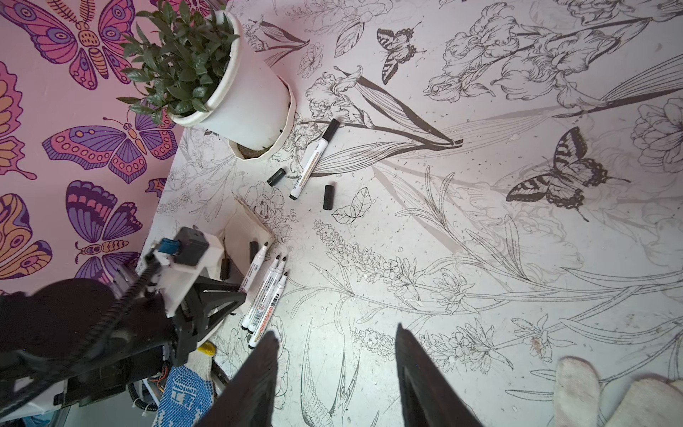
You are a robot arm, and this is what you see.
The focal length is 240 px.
After a 0.42 metres push forward along its pointing axis, is the end effector still shy of the plant pot @ [247, 105]?
Options: No | Yes
No
how far in front of the tool tip is the green plant @ [183, 66], along the approach
Options: 1.05 metres | 0.56 metres | 1.96 metres | 0.30 metres
0.30 metres
How far should the hand move laterally to line up with the green plant @ [183, 66]?
Options: 0.19 metres left | 0.19 metres right
0.19 metres left
Exercise: find the lateral displacement from the fingertips to the black cap @ [281, 172].
Options: 0.09 metres right | 0.09 metres left
0.09 metres left
how far in front of the tool tip is the black cap @ [281, 172], along the approach
Options: 0.62 metres | 0.34 metres | 1.12 metres
0.34 metres
Am I, at my fingertips, closer than 0.1 metres to the pen @ [333, 126]?
Options: Yes | No
No
Say the move that gets the fingers lined up with the potted plant @ [205, 74].
Options: 0.17 metres left, 0.09 metres down | 0.17 metres right, 0.09 metres up | 0.17 metres right, 0.09 metres down | 0.17 metres left, 0.09 metres up
0.17 metres left, 0.09 metres up
